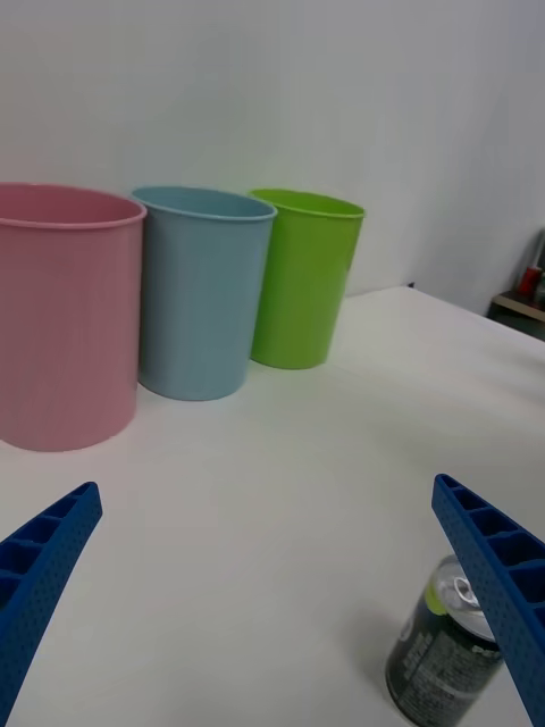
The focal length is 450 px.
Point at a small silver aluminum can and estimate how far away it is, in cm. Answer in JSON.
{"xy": [441, 652], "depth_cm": 24.4}
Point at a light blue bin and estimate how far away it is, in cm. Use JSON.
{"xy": [204, 289], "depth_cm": 47.4}
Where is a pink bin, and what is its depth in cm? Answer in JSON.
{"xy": [61, 314], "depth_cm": 37.0}
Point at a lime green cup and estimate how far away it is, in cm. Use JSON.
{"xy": [301, 274], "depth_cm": 57.6}
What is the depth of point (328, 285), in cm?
59.8
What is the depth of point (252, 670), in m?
0.290
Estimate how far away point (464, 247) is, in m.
1.237
